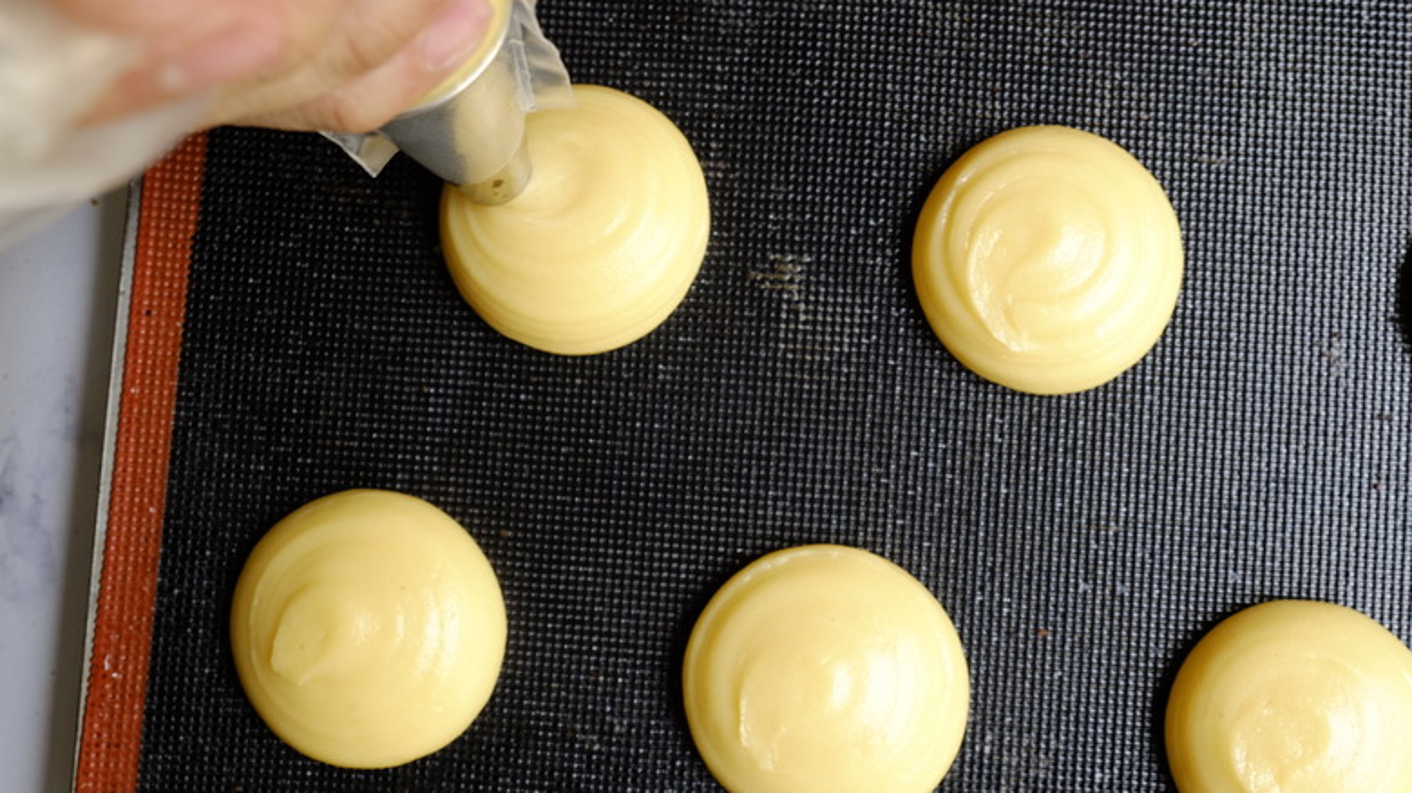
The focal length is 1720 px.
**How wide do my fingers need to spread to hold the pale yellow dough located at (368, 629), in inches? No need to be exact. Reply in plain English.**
The pale yellow dough located at (368, 629) has a width of 2 inches.

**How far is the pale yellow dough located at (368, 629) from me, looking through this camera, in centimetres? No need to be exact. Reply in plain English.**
The pale yellow dough located at (368, 629) has a depth from the camera of 28 centimetres.

